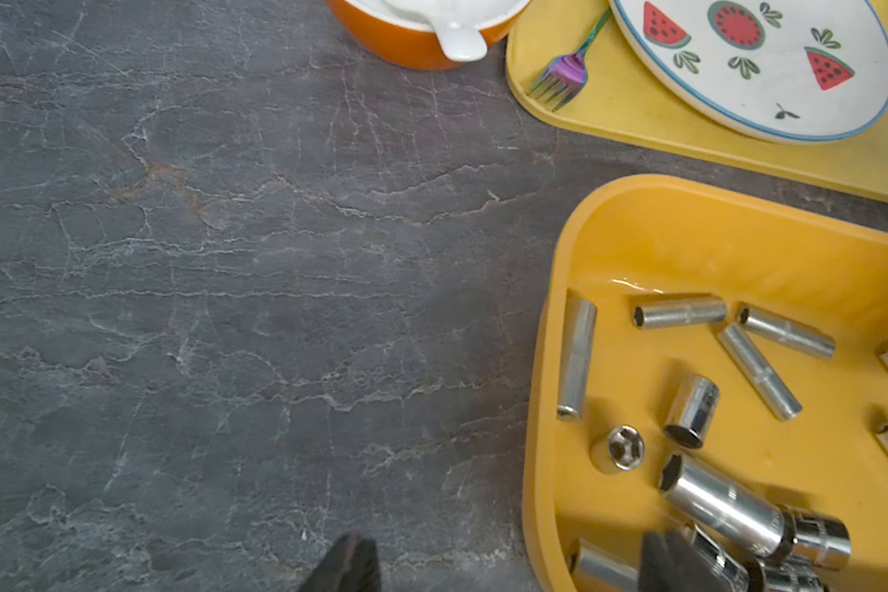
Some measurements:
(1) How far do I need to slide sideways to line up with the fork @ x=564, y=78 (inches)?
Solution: 1.3 in to the right
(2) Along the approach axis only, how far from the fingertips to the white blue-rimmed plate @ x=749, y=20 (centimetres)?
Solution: About 33.4 cm
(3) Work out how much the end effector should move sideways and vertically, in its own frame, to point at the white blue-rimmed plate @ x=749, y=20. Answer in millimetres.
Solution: 165 mm to the right / 49 mm up
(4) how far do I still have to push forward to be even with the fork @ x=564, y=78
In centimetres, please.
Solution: About 25.8 cm
